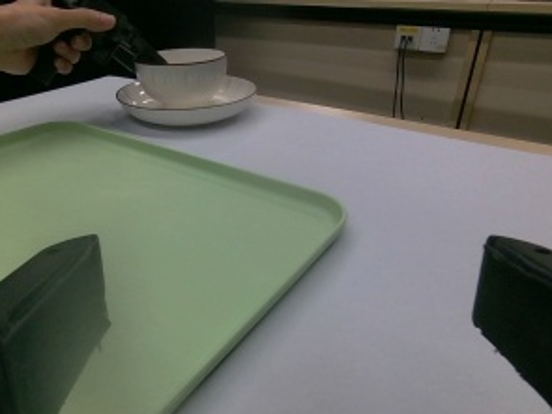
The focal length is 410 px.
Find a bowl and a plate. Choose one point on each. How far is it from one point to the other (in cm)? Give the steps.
Bowl: at (184, 81), depth ≈ 47.5 cm
Plate: at (201, 117), depth ≈ 45.9 cm
Difference across the image ≈ 5.1 cm
Depth difference = 47.5 − 45.9 = 1.6 cm
Distance = √(difference across the image² + depth difference²) = √(5.1² + 1.6²) = 5.3 cm
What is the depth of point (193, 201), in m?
0.323
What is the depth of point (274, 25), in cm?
158.2
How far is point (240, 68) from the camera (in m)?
1.749
